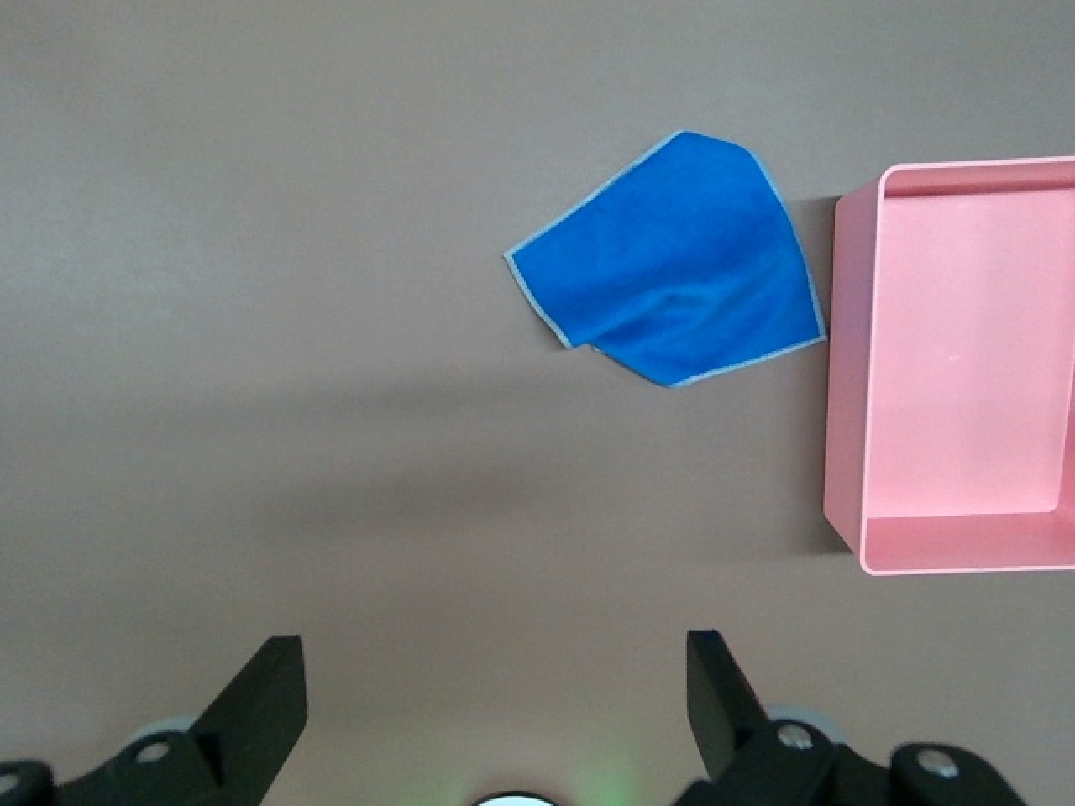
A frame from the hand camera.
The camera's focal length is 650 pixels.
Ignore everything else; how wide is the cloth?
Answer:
228 millimetres.
